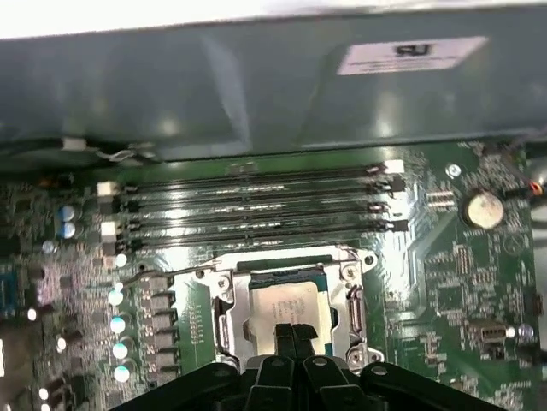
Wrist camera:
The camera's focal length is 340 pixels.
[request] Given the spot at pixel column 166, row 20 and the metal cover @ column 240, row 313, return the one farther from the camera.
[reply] Farther: the metal cover @ column 240, row 313
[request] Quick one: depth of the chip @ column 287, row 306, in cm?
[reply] Looks like 18.1 cm.
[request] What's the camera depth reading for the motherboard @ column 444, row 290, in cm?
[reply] It's about 19.1 cm away.
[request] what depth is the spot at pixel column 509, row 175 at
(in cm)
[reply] Close to 19.2 cm.
